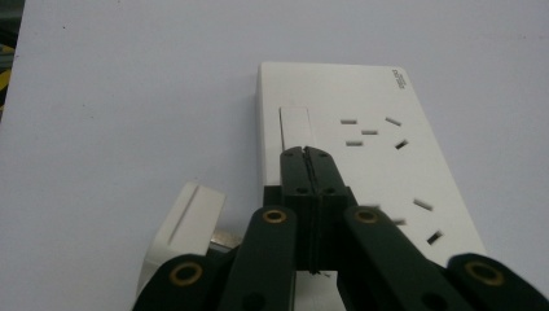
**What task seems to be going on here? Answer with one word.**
Switching

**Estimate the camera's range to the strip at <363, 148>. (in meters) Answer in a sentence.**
In this image, the depth of the strip at <363, 148> is roughly 0.130 meters.

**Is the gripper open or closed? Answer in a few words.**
It looks closed.

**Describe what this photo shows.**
A dark gripper reaches over a white power strip with several slots and a switch, lying on a plain pale surface. Another white object, which looks like a plug or adapter, sits to the left of the strip and is partly hidden by the gripper.

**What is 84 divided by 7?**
84 divided by 7 is 12.

